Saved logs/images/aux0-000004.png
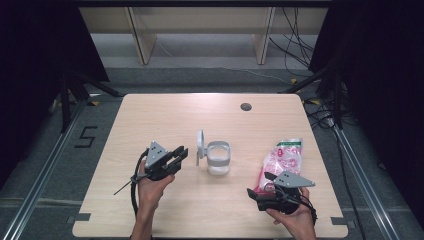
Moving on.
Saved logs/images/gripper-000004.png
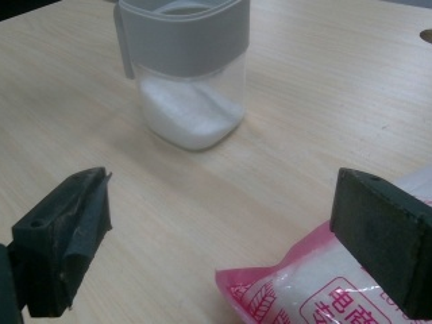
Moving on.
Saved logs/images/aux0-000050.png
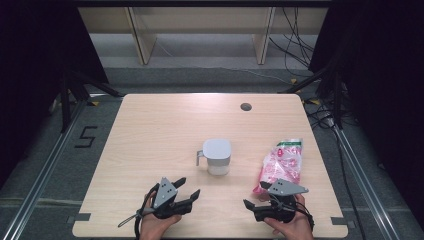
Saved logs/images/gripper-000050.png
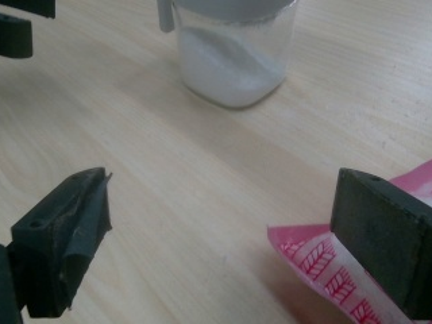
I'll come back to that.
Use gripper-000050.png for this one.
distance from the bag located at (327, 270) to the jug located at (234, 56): 13.5 cm
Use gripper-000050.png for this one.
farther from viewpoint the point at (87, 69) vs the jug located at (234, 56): the point at (87, 69)
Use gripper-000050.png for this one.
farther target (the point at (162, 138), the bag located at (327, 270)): the point at (162, 138)
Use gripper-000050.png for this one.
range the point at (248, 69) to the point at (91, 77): 14.8 cm
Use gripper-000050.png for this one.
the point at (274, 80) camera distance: 22.8 cm
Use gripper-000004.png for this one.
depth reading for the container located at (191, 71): 18.0 cm
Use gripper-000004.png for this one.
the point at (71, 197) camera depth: 7.4 cm
